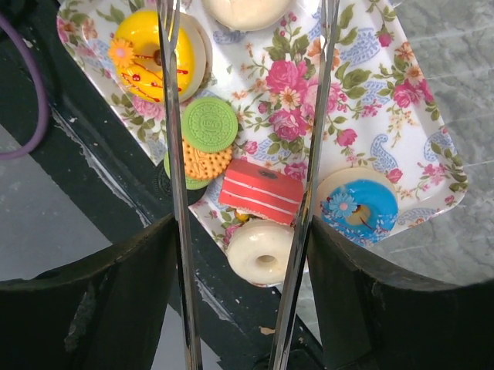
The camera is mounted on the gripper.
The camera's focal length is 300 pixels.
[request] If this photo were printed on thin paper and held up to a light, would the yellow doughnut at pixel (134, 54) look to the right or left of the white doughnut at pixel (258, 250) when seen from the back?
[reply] right
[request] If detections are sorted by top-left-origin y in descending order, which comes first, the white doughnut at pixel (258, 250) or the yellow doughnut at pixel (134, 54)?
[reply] the white doughnut
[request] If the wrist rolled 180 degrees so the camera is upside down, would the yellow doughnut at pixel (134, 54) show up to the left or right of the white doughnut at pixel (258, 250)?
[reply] right
